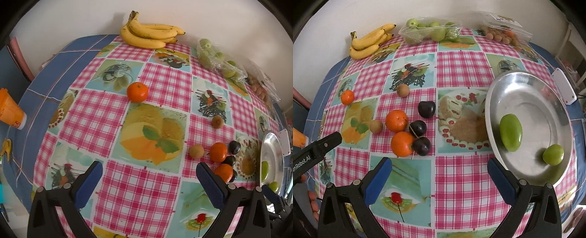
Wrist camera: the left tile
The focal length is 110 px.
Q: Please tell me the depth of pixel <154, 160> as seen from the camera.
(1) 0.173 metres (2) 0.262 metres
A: (1) 0.173 metres
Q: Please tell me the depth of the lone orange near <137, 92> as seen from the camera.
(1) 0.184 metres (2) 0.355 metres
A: (1) 0.184 metres
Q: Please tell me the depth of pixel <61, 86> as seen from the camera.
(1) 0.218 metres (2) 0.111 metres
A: (1) 0.218 metres
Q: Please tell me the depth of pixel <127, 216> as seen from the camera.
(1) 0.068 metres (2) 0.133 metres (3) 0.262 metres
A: (2) 0.133 metres
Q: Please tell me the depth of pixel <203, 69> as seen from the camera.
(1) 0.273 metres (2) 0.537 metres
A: (1) 0.273 metres
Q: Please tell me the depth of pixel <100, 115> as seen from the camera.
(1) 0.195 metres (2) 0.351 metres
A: (1) 0.195 metres
